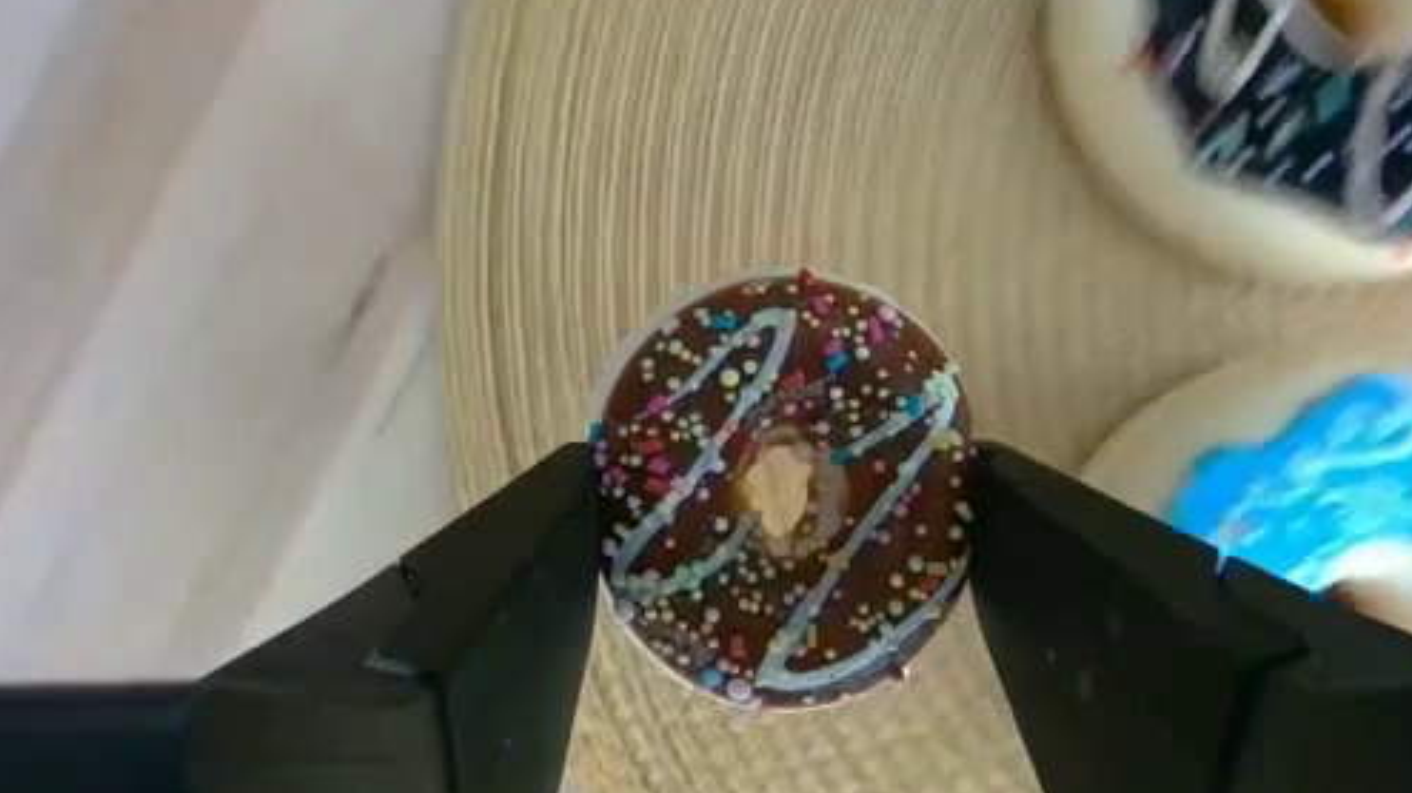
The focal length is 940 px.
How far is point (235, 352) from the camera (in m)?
0.145
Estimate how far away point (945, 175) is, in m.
0.150
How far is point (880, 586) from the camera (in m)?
0.096
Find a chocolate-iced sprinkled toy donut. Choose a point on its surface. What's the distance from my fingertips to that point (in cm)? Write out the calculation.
Where the fingertips would meet: pixel (803, 493), depth ≈ 10.9 cm
Chocolate-iced sprinkled toy donut: pixel (783, 429), depth ≈ 9.7 cm
Forward = object depth − fingertip depth = 9.7 − 10.9 = -1.2 cm
Right of the fingertips ≈ -0.3 cm
Down from the fingertips ≈ -0.9 cm
Total distance = √(forward² + right² + down²) = √((-1.2)² + (-0.3)² + (-0.9)²) = 1.5 cm
